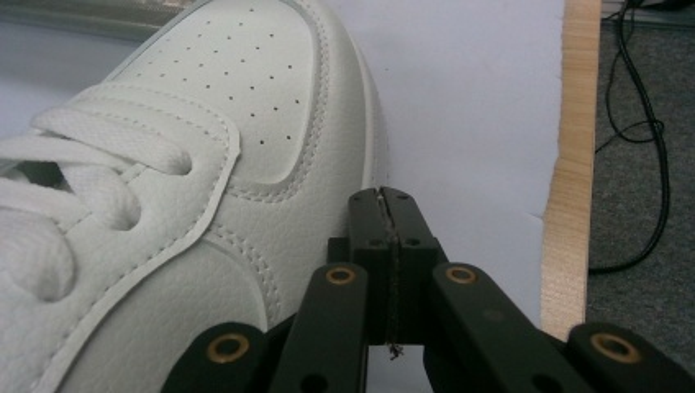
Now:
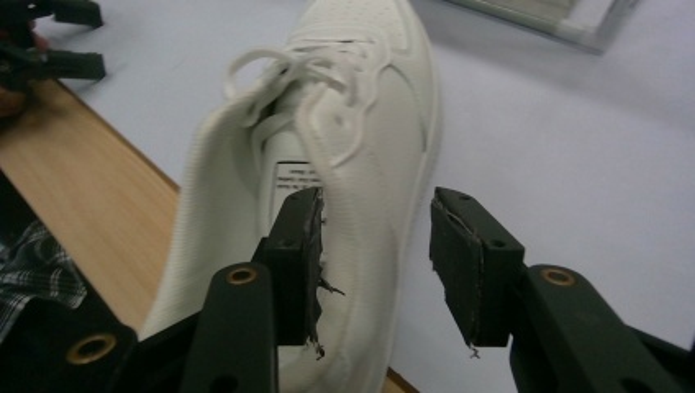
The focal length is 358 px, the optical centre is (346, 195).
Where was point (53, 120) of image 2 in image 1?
out of view
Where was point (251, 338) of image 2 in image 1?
on the gripper
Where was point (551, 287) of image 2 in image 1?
on the gripper
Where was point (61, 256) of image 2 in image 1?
out of view
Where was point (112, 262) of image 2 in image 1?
out of view
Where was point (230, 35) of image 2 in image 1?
out of view
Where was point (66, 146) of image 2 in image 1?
out of view
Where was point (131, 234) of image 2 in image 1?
out of view
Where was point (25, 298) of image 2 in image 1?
out of view
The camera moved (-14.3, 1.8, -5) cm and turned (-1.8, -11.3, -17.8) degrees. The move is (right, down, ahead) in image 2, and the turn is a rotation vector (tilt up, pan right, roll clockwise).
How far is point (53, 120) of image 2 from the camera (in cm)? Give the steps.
In image 1: out of view, so can't triangulate
Depth ≈ 34.6 cm
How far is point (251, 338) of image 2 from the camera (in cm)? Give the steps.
In image 1: it moves with the camera, so can't triangulate
Depth ≈ 5.5 cm
